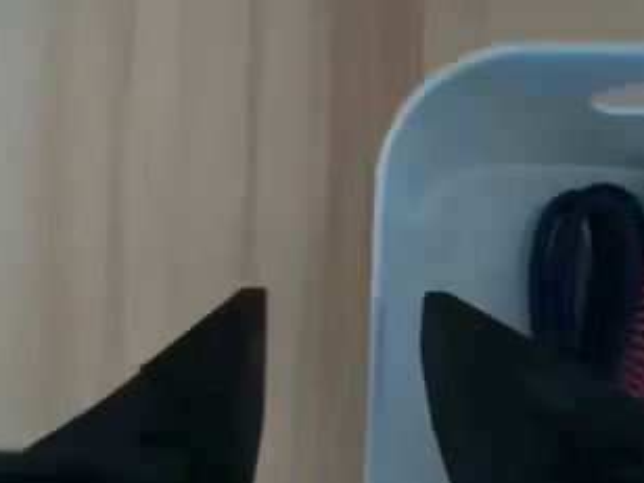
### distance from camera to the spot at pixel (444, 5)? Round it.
19 centimetres

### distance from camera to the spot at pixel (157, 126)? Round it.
19 centimetres

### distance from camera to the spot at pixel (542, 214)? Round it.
17 centimetres

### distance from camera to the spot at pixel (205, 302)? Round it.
19 centimetres

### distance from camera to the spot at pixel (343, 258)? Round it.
18 centimetres

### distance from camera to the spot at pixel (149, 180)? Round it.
19 centimetres

